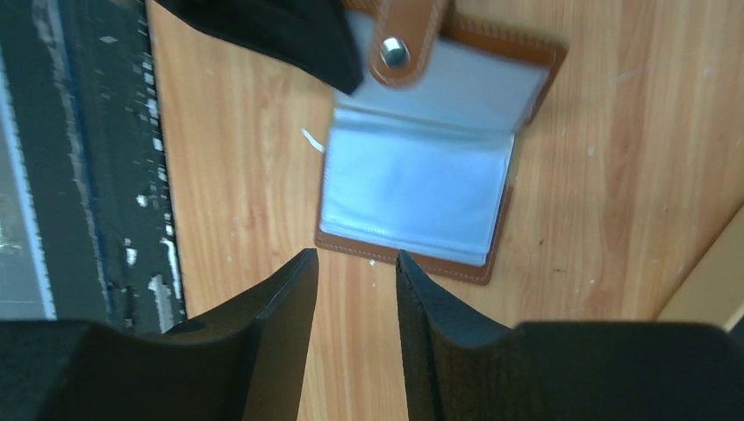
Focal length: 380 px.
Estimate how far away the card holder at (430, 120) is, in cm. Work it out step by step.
Physical size ~ 9.6 cm
Edges: (334, 113), (514, 155)
Size in pixels = sqrt((514 - 334)**2 + (155 - 113)**2) = 185 px
Depth = focal length * physical size / size in pixels = 380 * 9.6 / 185 = 19.7 cm
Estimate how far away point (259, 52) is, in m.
0.159
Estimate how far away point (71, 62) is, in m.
0.247
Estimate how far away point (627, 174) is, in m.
0.185
